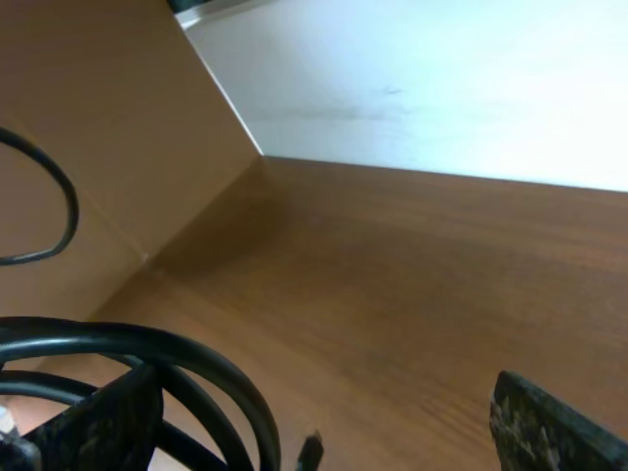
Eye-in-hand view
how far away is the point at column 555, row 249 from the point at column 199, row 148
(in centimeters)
81.5 cm

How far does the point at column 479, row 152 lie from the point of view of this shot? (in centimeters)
70.6 cm

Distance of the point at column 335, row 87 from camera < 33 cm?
no

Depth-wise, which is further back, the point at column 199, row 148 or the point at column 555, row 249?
the point at column 199, row 148

